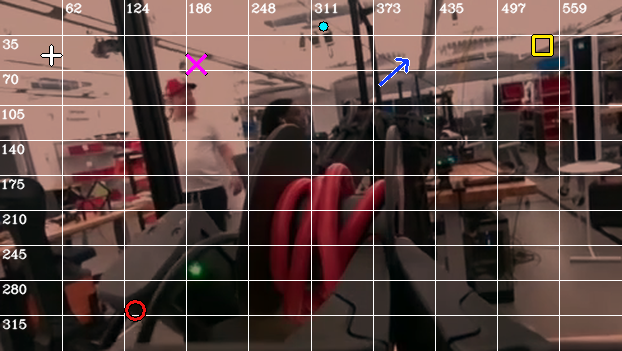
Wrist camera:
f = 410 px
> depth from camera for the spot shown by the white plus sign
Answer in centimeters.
471 cm.
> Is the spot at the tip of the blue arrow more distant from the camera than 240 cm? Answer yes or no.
Yes.
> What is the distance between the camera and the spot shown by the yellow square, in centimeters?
482 cm.
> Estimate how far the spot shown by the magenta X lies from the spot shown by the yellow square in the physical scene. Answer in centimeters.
421 cm.
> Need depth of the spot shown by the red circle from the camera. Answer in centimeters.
24 cm.
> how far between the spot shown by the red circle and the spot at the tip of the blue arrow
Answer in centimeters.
523 cm.
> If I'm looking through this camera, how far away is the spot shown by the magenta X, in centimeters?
521 cm.
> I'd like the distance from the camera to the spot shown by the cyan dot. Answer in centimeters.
517 cm.
